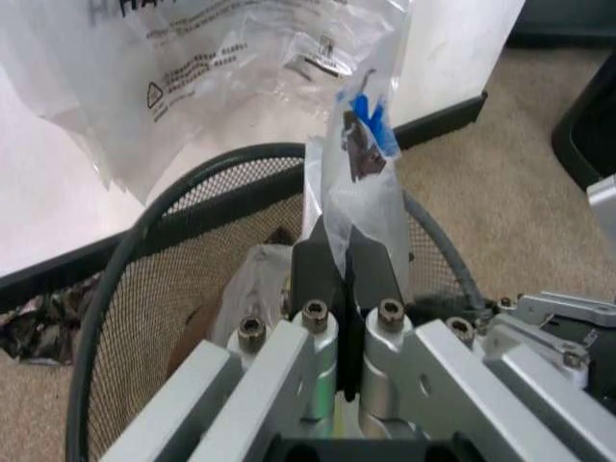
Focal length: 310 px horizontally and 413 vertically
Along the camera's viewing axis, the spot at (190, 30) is 10.3 in out.
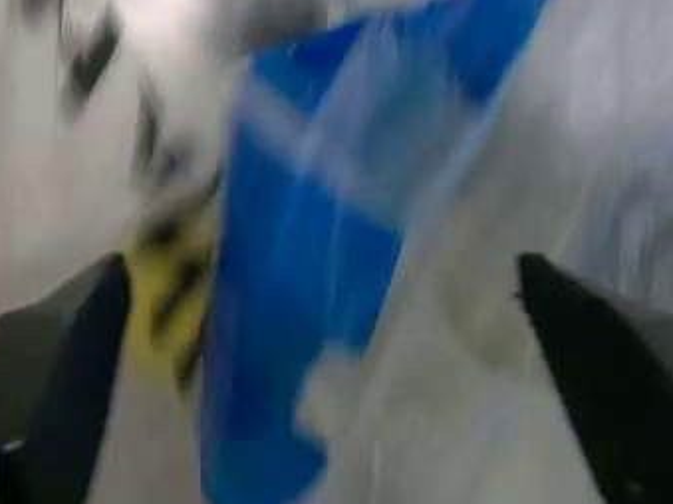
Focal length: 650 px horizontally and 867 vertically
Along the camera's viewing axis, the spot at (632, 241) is 7.1 in out.
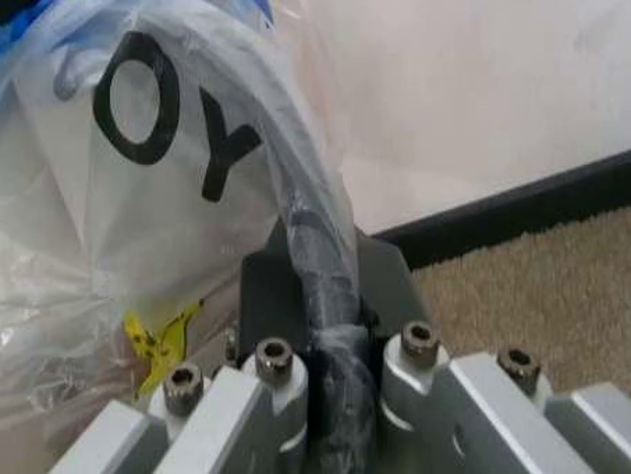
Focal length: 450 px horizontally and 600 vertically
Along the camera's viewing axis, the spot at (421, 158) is 17.6 in out.
